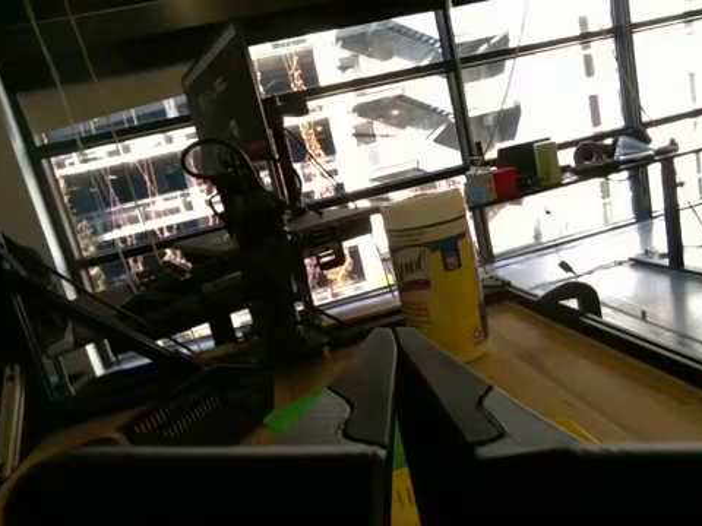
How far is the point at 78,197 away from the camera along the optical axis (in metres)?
3.196

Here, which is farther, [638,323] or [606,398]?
[638,323]

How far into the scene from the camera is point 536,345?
0.591 m

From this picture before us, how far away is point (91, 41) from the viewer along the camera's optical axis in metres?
3.014

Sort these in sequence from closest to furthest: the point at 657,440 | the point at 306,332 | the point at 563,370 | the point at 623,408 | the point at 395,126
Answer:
the point at 657,440
the point at 623,408
the point at 563,370
the point at 306,332
the point at 395,126

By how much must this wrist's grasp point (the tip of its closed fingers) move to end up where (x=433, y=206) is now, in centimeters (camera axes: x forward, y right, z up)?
(44.7, 8.5, 8.4)

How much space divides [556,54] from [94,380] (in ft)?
12.813

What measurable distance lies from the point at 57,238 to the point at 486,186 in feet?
9.069

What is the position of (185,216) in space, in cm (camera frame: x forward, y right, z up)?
(331.2, -115.0, 31.9)

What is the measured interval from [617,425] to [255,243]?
0.418 metres

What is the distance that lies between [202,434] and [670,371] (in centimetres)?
49.5

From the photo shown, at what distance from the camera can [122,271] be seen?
3.310 meters

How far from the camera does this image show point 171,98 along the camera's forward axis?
10.379 feet

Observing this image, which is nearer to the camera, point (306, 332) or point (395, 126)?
point (306, 332)

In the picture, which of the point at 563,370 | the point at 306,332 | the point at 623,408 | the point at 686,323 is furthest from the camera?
the point at 686,323

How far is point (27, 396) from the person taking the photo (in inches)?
25.68

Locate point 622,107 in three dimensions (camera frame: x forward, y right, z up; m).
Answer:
(3.751, 2.158, 1.239)

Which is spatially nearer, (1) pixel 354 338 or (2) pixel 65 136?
(1) pixel 354 338

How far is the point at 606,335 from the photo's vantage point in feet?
1.807

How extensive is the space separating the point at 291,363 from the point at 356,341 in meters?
0.104

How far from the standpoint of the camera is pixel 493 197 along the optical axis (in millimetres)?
2336

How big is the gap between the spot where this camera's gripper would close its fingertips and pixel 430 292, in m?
0.467

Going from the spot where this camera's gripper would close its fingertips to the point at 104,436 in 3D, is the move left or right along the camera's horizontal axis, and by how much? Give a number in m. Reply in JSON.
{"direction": "left", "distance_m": 0.324}

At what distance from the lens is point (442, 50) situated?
3556 millimetres

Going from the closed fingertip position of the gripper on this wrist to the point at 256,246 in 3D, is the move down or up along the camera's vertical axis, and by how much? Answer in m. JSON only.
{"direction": "up", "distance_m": 0.039}

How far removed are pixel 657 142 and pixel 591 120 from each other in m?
1.015

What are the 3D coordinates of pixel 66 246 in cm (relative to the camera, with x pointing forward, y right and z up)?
(321.4, -192.2, 11.3)
